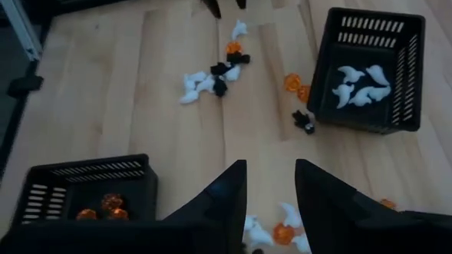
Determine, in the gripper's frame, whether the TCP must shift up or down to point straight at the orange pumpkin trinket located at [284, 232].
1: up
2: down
2
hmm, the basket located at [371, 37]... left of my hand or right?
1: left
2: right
2
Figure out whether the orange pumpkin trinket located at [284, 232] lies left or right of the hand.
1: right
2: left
1
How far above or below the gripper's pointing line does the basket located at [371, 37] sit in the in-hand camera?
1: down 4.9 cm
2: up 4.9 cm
2
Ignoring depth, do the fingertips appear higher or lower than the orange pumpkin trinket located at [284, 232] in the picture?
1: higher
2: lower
1
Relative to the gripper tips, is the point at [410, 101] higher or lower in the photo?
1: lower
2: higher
2
